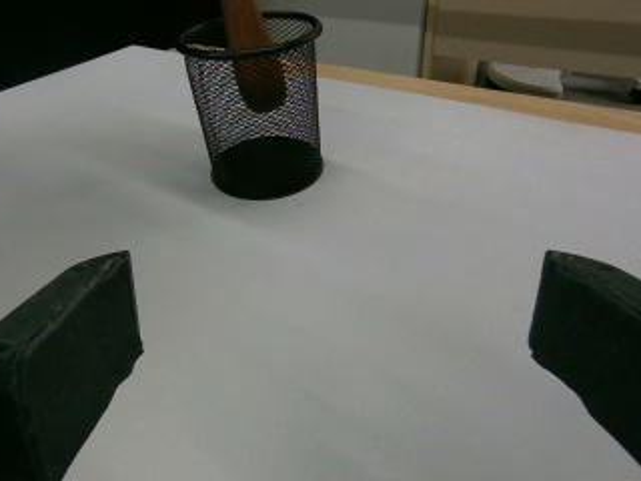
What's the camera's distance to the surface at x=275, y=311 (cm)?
21.5 cm
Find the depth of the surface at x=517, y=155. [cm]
32.3 cm
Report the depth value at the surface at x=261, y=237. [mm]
261 mm
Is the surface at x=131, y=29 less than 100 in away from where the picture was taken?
yes
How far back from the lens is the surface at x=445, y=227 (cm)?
26.2 cm
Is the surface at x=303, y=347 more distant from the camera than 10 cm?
yes
